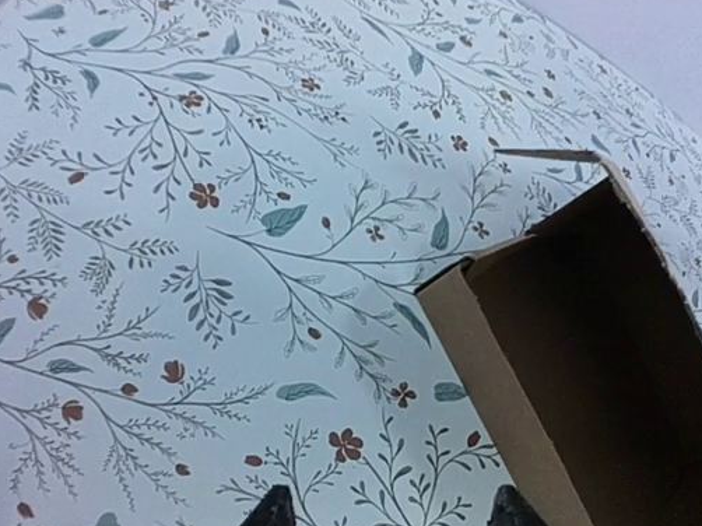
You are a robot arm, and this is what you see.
Question: Please say if the box at pixel (x=569, y=332) is on the left or right of the tool.
(a) left (b) right
Answer: b

Question: How far away does the box at pixel (x=569, y=332) sit from the point where this was shot?
(a) 16.5 centimeters (b) 34.4 centimeters (c) 7.9 centimeters
Answer: b

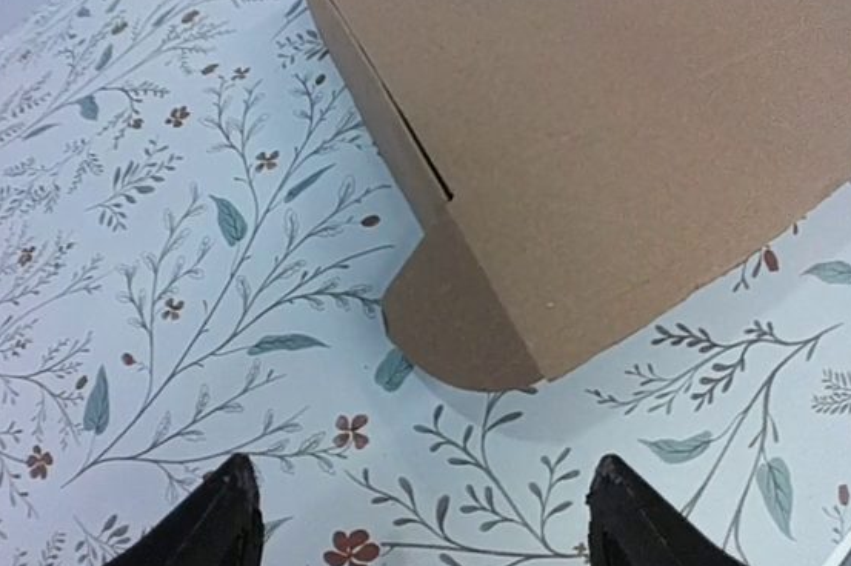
Question: Please say if the box at pixel (x=610, y=76) is on the left or right of the tool.
(a) right (b) left
Answer: a

Question: How far away does the box at pixel (x=610, y=76) sit from the point where this was shot?
(a) 16.9 centimeters (b) 3.8 centimeters (c) 6.2 centimeters (d) 10.3 centimeters
Answer: a

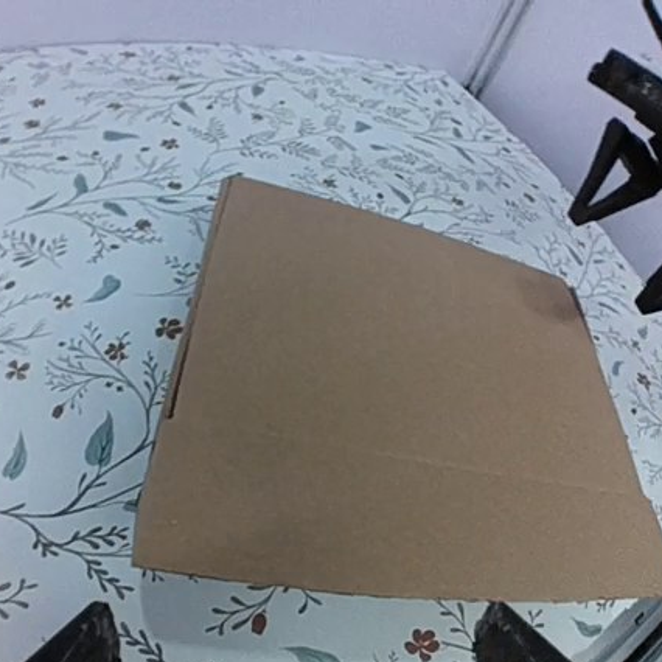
Question: Please say if the box at pixel (x=389, y=423) is on the left or right of the tool.
(a) left (b) right
Answer: b

Question: How far away does the box at pixel (x=389, y=423) sit from the point where this was shot?
(a) 22.3 centimeters (b) 33.1 centimeters
Answer: a

